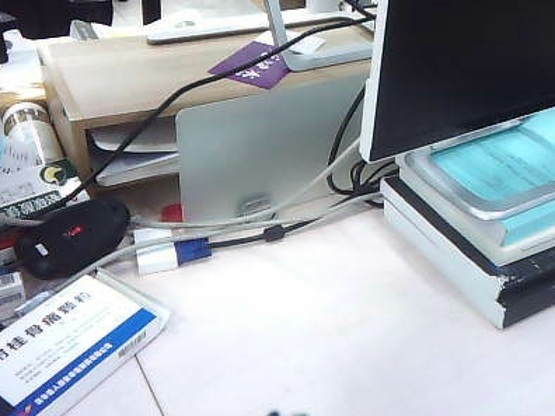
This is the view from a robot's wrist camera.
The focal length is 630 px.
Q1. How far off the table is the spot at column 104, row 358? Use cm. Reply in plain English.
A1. Its height is 2.3 centimeters.

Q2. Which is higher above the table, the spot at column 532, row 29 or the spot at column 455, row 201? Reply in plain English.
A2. It's the spot at column 532, row 29.

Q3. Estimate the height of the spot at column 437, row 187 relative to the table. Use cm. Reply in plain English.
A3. Its height is 9.4 centimeters.

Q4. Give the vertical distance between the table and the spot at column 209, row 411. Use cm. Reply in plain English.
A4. It's 0.0 centimeters up.

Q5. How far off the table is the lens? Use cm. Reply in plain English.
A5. It's 48.1 centimeters up.

